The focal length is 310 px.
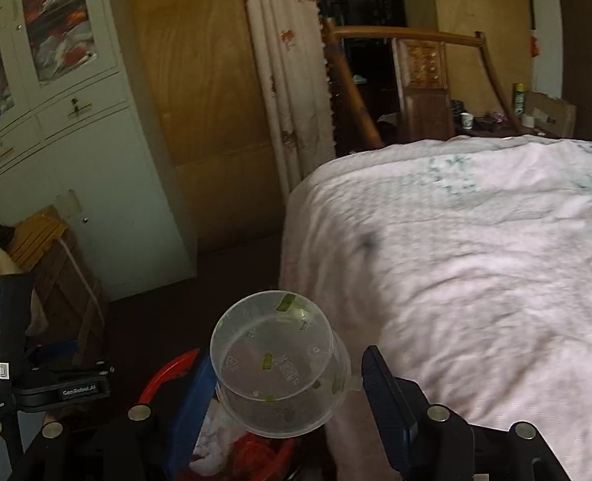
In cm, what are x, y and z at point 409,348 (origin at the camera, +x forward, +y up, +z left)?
(14.4, -5.3, -5.8)

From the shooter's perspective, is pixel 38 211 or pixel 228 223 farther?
pixel 228 223

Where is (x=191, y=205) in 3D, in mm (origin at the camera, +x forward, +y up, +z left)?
(1636, 199, 569)

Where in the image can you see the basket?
[157, 380]

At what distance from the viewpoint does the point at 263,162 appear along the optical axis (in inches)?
64.56

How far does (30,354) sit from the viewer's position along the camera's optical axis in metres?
0.208

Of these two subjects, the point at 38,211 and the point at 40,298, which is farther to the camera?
the point at 38,211

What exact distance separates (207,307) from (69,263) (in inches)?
25.14

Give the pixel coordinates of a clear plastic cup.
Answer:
(274, 375)

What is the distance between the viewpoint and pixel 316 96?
1516 mm

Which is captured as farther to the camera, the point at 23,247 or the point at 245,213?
the point at 245,213

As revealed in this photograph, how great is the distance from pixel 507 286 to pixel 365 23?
161.53 inches

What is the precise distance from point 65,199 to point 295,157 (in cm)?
115.6

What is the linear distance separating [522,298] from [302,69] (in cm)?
155.5

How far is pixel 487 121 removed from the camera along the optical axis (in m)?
1.719

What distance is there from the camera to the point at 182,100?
4.452ft

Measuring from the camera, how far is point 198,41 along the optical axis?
1.226 metres

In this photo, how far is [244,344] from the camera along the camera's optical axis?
11.6cm

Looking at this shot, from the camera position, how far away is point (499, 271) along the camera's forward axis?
169 millimetres
